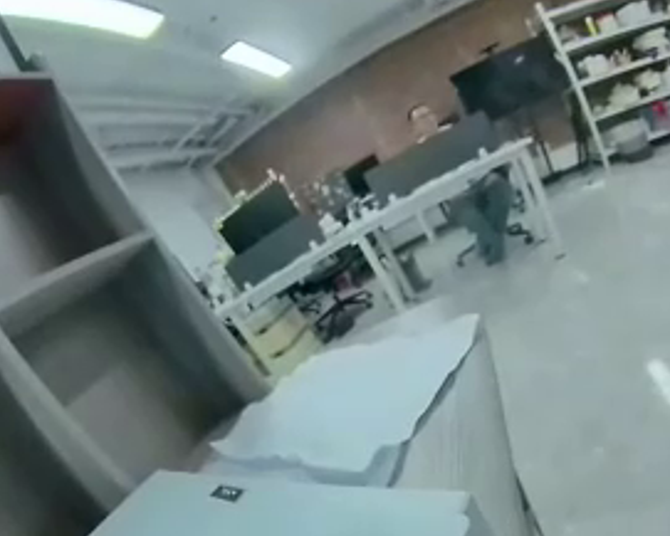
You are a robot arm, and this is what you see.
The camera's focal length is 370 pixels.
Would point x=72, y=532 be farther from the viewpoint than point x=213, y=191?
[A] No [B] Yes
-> A
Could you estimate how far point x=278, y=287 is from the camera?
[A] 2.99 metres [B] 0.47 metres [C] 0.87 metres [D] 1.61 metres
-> A
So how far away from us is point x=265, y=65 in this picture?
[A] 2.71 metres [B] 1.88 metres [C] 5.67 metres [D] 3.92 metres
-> D
